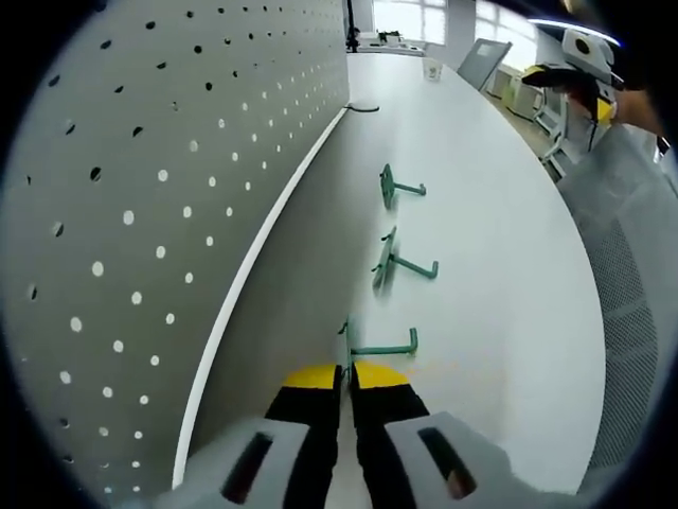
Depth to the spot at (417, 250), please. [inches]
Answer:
6.4 in
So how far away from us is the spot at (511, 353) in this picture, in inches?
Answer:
4.4 in
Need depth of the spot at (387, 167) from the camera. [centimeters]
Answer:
19.1 cm
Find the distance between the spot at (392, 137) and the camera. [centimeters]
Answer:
26.2 cm
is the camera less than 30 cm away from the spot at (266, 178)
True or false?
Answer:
true
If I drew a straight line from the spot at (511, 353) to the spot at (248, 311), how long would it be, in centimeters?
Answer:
18.9 cm
